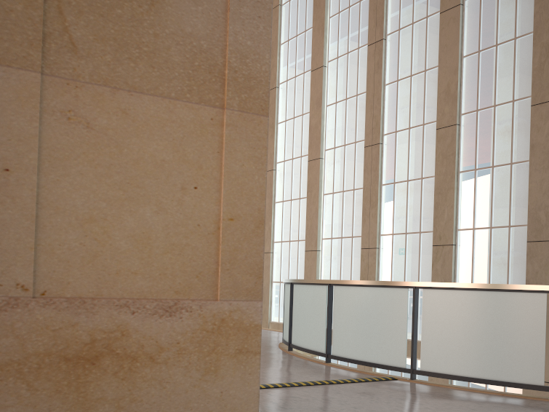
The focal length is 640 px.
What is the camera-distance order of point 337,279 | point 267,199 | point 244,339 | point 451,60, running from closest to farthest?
point 244,339
point 451,60
point 337,279
point 267,199

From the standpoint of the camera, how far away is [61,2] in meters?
6.27

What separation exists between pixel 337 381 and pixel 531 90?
34.4ft

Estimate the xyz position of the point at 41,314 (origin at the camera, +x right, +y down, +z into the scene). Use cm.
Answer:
(-216, 100, 585)

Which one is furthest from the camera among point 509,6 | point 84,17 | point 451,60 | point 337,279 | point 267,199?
point 267,199

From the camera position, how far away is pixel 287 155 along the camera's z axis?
1062 inches

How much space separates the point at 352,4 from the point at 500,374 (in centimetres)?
1721

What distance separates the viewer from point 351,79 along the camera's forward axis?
23827 mm

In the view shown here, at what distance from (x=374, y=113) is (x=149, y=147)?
16570 mm

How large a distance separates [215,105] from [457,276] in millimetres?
13363

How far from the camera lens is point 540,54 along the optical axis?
55.8ft

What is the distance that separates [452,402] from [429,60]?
1372 centimetres

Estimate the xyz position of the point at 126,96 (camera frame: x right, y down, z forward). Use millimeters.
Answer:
(-1468, -1079, 6532)

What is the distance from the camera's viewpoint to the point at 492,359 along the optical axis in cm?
1030

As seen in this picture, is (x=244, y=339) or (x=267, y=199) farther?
(x=267, y=199)

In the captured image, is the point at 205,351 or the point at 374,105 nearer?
the point at 205,351

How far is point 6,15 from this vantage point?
5961 mm

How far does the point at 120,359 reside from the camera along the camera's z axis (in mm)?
6204

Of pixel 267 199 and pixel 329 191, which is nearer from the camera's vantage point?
pixel 329 191

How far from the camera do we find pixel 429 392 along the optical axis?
10026mm

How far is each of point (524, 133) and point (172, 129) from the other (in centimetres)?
1303

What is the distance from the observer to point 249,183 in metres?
7.17

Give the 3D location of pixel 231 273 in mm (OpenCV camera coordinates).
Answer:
(-466, 730, 6950)
